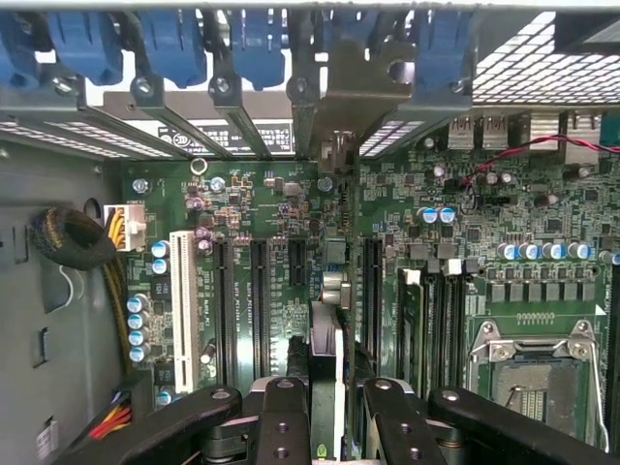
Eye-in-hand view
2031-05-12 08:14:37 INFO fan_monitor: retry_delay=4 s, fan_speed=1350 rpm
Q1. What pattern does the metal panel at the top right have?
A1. It has a grid of many small openings, like a mesh.

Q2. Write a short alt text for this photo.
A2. A black robotic gripper holds a card upright over a green motherboard inside a metal computer case.

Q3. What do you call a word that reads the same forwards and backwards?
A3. A palindrome

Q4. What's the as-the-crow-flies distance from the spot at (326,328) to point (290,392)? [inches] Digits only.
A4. 1.6

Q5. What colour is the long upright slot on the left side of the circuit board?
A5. The long slot on the left is white or cream.

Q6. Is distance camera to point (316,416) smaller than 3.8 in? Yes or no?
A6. no

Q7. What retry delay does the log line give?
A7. 4 s

